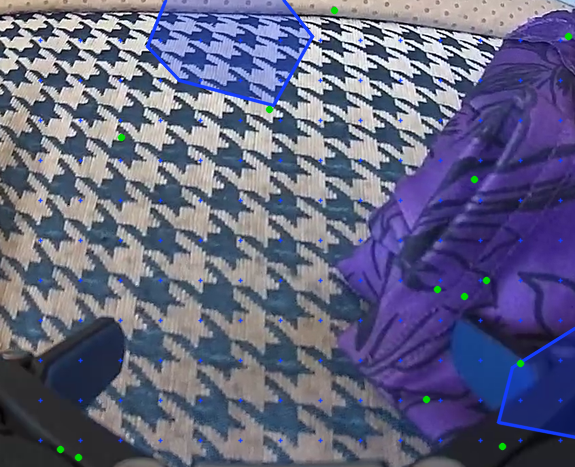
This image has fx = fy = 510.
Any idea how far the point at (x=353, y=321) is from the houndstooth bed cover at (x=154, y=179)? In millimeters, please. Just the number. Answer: 106
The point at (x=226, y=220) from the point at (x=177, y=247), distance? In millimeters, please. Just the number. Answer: 24
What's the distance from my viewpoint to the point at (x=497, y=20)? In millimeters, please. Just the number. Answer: 292
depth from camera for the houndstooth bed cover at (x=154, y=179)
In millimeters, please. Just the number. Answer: 219
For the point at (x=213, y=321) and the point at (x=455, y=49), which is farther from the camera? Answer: point at (x=455, y=49)
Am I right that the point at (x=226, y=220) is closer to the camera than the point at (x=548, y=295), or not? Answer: no
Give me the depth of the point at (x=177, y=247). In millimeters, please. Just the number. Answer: 203
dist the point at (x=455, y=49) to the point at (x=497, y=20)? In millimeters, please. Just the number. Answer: 45
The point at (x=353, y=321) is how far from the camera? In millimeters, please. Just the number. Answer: 194
